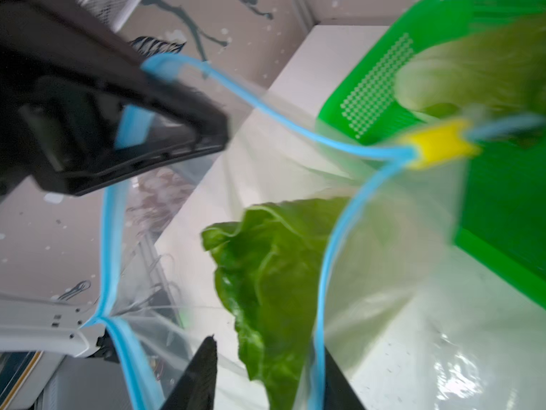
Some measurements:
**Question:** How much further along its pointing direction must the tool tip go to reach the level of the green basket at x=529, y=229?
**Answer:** 161 mm

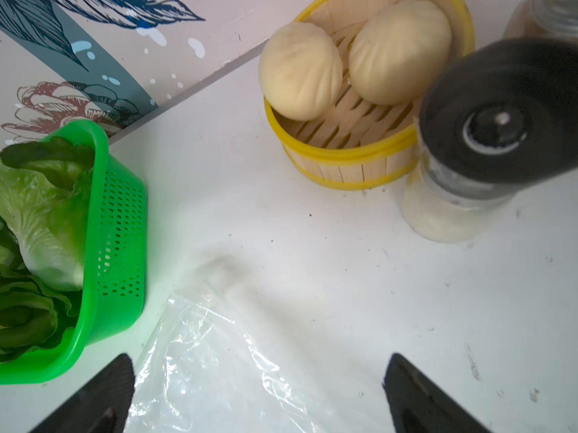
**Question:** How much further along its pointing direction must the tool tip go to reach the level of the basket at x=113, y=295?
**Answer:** 147 mm

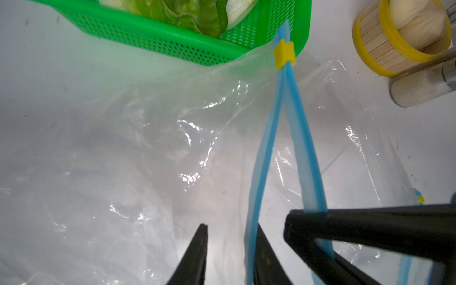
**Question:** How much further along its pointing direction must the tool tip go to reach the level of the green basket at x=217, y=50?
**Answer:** 150 mm

